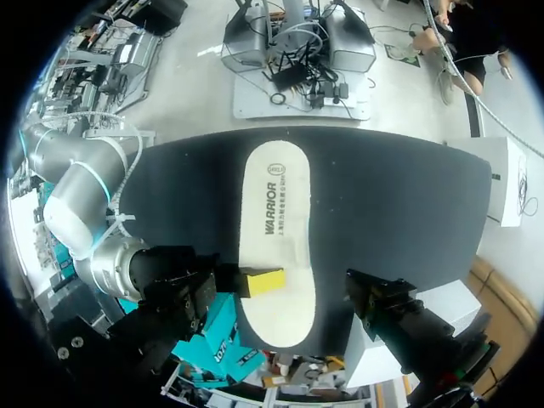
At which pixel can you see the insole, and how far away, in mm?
(274, 229), 175 mm

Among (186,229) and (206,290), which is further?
(186,229)

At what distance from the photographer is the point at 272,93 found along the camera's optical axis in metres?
0.86

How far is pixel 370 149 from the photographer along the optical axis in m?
0.29

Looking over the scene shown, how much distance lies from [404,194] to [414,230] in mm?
90

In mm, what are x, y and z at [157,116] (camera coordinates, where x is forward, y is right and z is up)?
(1071, -985, 756)

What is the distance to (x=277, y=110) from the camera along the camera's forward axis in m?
0.89

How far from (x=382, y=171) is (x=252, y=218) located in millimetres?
264

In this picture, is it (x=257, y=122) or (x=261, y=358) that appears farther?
(x=261, y=358)

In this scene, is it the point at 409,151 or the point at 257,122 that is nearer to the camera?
the point at 409,151

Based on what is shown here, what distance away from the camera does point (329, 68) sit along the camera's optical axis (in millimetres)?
741

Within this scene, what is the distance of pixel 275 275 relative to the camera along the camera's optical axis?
171 millimetres

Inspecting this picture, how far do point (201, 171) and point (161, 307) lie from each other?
13.53 inches

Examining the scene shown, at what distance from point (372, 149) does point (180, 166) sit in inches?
15.92

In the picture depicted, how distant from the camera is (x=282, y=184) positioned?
17.3 centimetres

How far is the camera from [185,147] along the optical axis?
13.61 inches

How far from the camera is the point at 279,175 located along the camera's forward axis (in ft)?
0.57

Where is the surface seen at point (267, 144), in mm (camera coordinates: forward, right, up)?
(171, -11, 64)
